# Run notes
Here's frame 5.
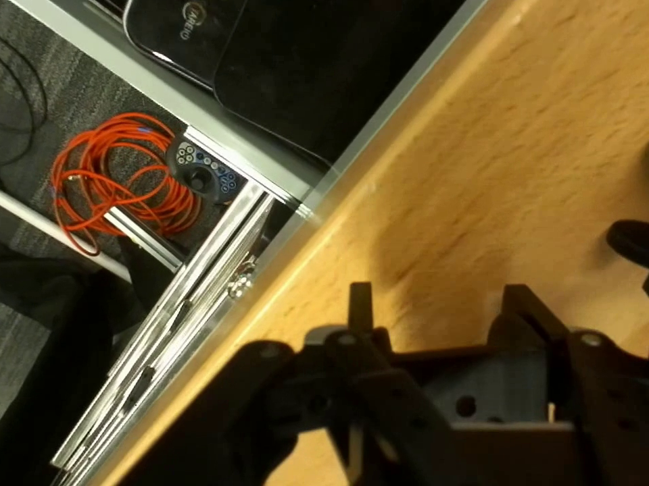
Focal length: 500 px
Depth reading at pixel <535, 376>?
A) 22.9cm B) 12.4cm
B
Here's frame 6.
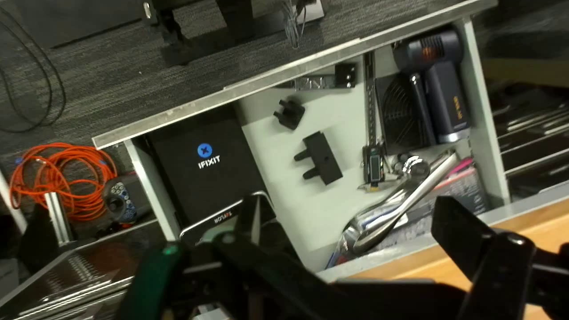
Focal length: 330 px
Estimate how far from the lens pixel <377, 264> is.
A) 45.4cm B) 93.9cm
A
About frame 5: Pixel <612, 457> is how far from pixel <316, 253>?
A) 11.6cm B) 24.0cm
A
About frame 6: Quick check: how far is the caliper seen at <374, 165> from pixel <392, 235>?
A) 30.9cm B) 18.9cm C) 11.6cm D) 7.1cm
C
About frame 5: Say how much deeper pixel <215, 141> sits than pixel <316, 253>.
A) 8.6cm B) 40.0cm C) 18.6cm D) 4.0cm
A
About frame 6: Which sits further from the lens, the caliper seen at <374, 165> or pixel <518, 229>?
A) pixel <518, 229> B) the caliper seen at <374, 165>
B
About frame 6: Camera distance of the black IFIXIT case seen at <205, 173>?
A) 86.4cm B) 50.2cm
B
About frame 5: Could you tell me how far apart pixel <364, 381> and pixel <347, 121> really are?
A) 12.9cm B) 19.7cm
B
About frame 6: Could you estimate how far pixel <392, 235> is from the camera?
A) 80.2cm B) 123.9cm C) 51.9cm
C
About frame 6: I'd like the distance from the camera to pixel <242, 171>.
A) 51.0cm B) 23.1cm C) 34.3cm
A
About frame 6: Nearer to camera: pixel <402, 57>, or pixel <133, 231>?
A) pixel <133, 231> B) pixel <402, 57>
B
